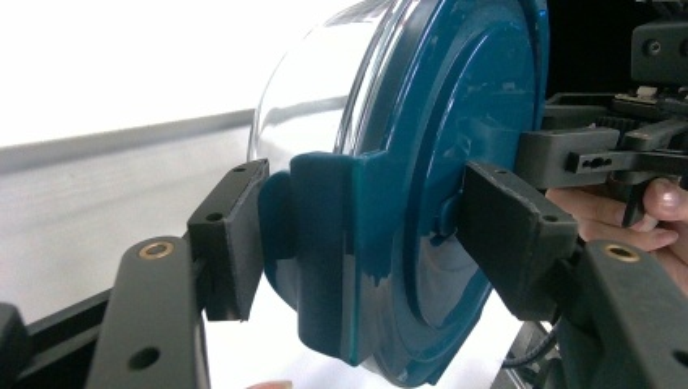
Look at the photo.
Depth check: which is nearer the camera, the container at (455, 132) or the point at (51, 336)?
the point at (51, 336)
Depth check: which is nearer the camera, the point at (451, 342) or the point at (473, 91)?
the point at (473, 91)
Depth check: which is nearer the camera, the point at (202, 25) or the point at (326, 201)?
the point at (326, 201)
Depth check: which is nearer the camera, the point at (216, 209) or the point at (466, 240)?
the point at (216, 209)
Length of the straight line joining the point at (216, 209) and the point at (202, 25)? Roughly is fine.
411 millimetres
